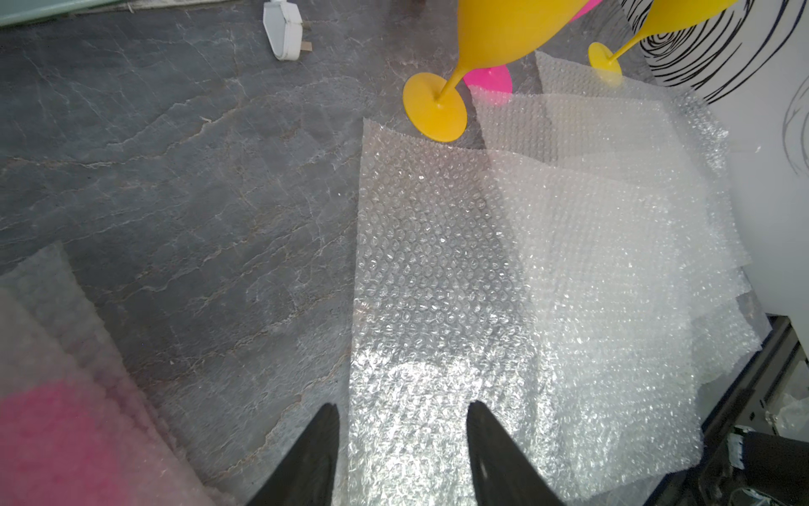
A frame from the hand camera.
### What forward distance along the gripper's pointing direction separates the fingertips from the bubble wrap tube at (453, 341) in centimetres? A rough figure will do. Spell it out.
Twelve centimetres

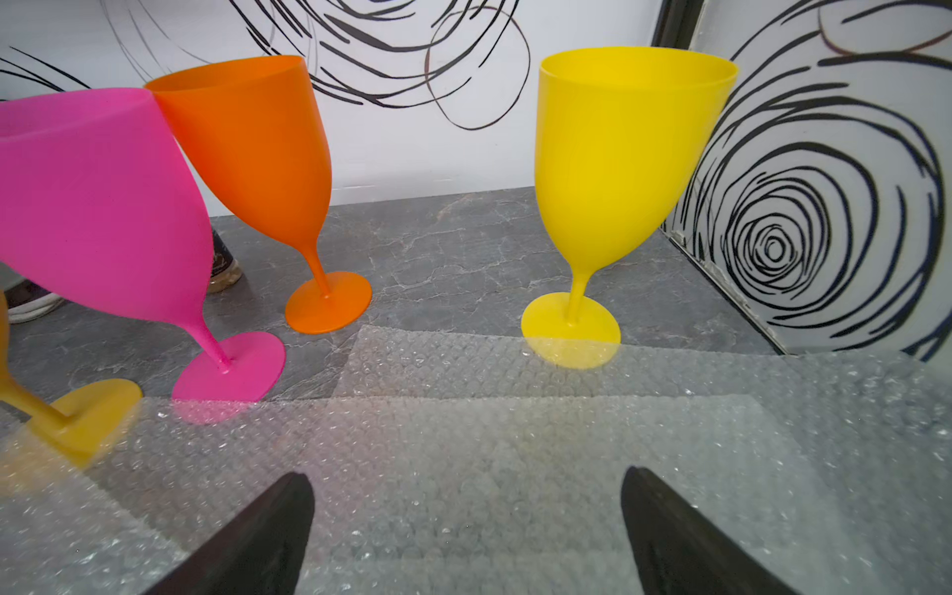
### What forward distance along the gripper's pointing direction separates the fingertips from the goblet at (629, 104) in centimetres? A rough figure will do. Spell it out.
Eight centimetres

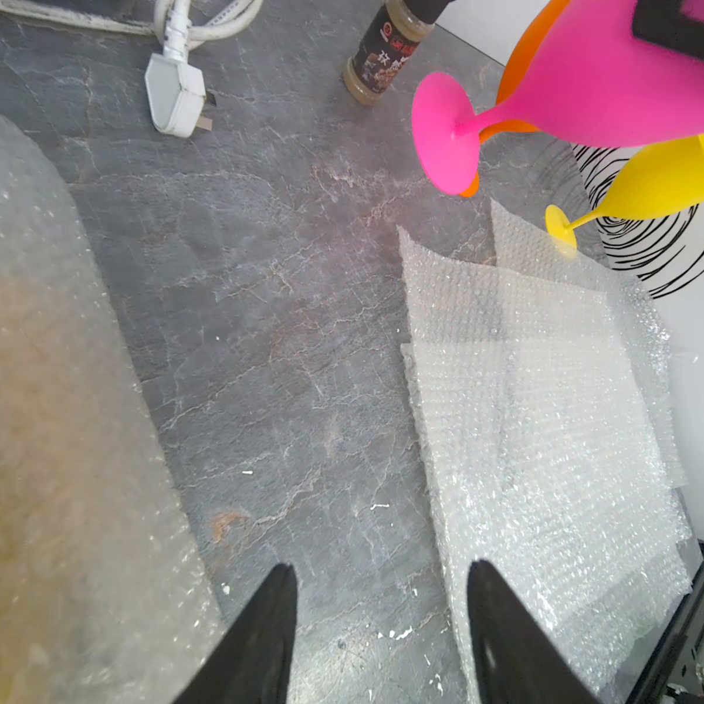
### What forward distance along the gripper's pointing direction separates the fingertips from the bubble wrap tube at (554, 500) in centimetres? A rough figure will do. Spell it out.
Twenty-one centimetres

